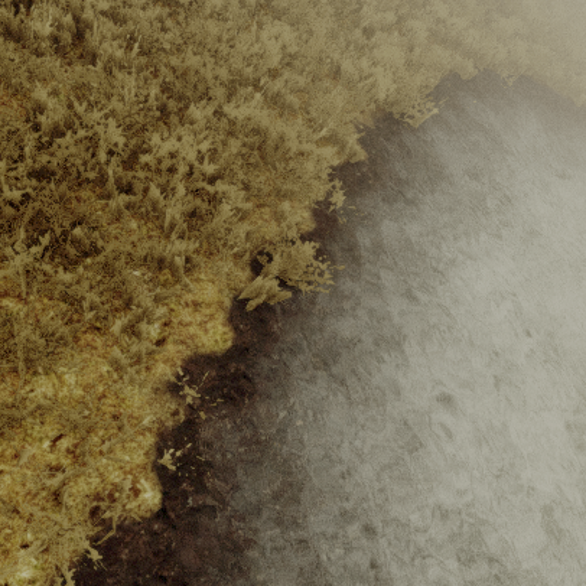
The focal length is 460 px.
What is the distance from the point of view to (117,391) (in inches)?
149

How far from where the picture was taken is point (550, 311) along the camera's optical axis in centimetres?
695

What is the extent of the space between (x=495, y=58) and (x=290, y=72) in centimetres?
577

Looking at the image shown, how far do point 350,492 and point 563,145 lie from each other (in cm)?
944

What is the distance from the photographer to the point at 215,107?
17.2 ft

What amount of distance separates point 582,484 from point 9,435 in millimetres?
6214

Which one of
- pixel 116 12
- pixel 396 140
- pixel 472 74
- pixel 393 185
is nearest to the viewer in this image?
pixel 116 12

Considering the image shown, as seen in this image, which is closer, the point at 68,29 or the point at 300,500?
the point at 300,500

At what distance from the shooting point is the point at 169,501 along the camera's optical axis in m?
3.60

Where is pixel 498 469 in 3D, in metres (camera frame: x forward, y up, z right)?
(5.14, -2.03, 2.38)

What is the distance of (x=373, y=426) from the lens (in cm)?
467

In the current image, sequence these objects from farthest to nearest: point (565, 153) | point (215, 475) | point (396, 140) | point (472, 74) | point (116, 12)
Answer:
point (565, 153), point (472, 74), point (396, 140), point (116, 12), point (215, 475)

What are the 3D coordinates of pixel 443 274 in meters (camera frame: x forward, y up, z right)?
(6.17, 0.25, 2.10)

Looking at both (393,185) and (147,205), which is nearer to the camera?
(147,205)

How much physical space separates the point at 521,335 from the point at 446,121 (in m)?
4.05

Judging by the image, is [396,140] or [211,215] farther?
[396,140]

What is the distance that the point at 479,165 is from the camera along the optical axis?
7.87 meters

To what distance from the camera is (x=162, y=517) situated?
3534 millimetres

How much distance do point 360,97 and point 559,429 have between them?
5.43 m

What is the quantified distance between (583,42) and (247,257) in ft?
47.6

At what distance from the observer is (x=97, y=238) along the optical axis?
161 inches

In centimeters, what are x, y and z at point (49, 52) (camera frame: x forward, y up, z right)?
(486, 243, -241)

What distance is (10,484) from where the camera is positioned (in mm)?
3271
